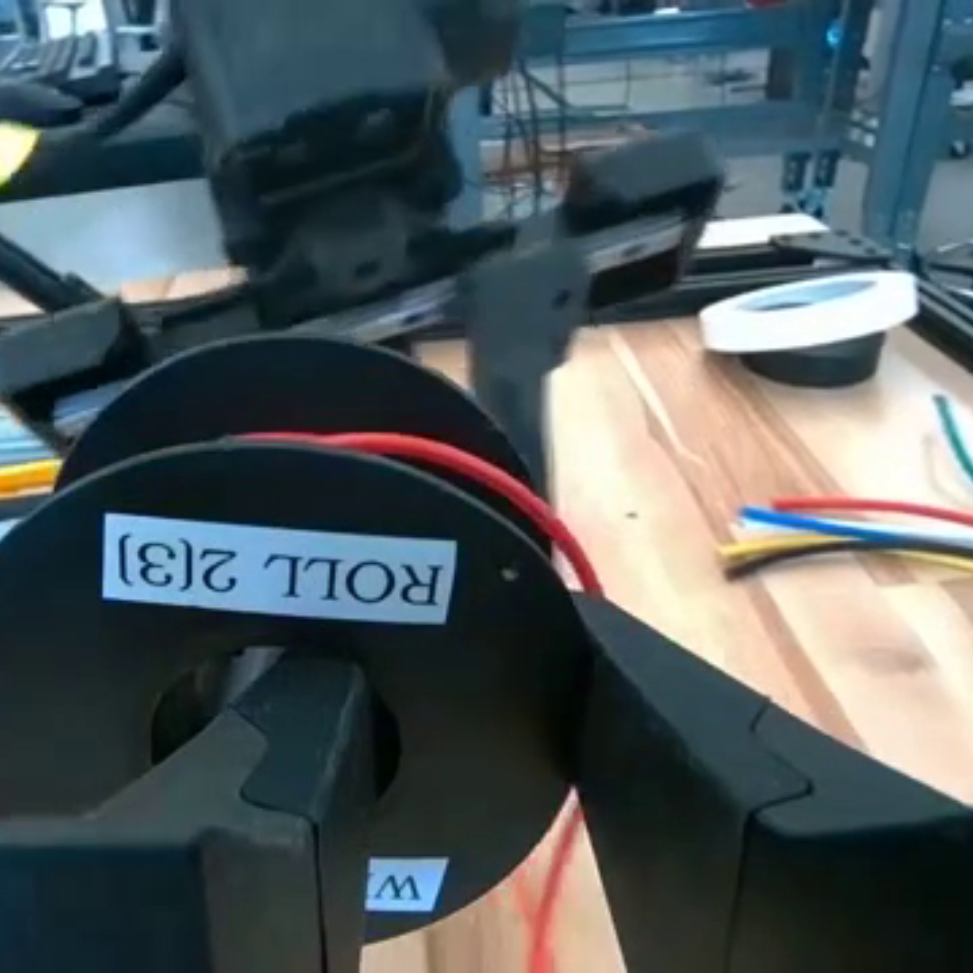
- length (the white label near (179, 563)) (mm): 35
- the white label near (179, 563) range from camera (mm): 88
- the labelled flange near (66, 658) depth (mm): 91
